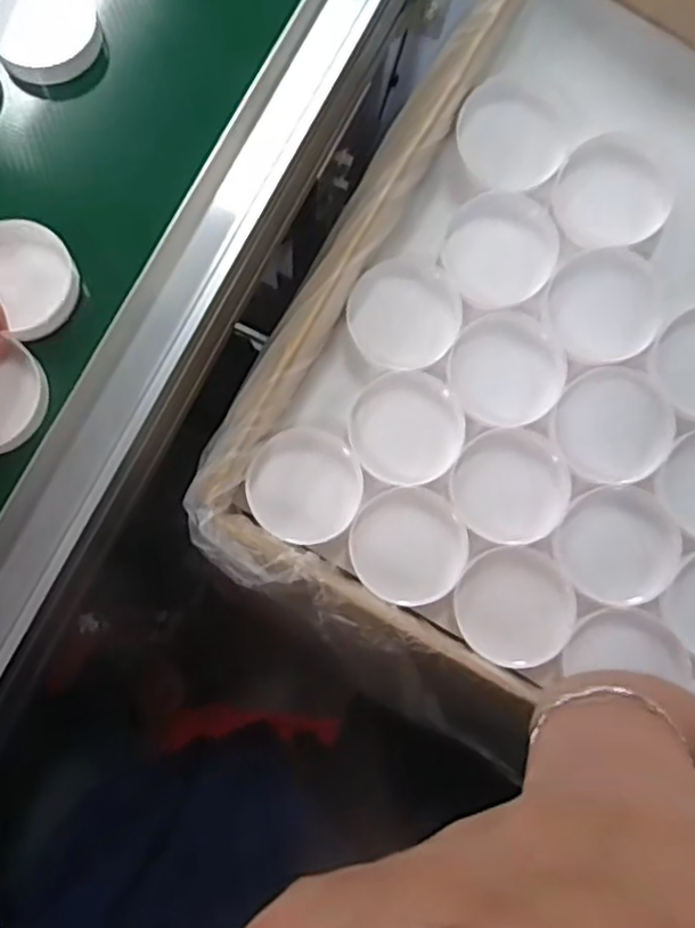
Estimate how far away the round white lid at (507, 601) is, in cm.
46.7
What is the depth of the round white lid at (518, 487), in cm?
47.7
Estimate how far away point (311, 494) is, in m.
0.474
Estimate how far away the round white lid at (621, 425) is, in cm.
47.4
